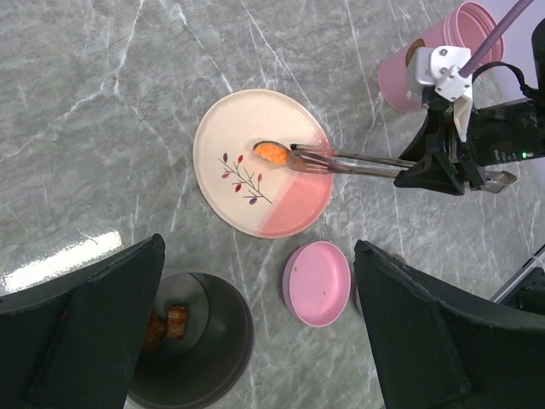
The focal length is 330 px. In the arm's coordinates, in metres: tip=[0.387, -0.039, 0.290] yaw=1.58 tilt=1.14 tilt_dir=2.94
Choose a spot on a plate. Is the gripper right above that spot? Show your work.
Plate: at (267, 200)
Going straight down, the gripper lands at: (172, 266)
Offset right in the picture ≈ 0.119 m
Offset up in the picture ≈ 0.090 m
Picture right, in the arm's axes = (cos(yaw), sin(yaw)) = (cos(1.58), sin(1.58)) = (-0.009, 1.000)
Picture up, in the arm's axes = (-sin(yaw), cos(yaw)) = (-1.000, -0.009)
Move = offset right · picture right + offset up · picture up = 0.119 · (-0.009, 1.000) + 0.090 · (-1.000, -0.009) = (-0.091, 0.118) m
New position = tip + move = (0.387, -0.039) + (-0.091, 0.118) = (0.296, 0.079) m
Length of the move = √((-0.091)² + 0.118²) = 0.149 m
Lined up (within 0.02 m)? 0.149 ≥ 0.02, so no
